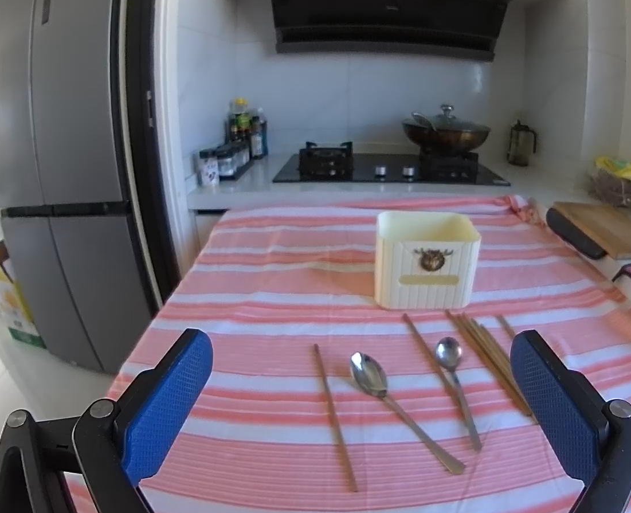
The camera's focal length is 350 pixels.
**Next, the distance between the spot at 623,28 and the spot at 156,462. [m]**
1.459 metres

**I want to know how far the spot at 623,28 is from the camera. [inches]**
25.7 inches

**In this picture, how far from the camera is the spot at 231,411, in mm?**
388 millimetres

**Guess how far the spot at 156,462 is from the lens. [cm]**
7.4 centimetres

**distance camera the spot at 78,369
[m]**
1.372 metres

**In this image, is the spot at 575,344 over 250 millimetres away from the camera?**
yes

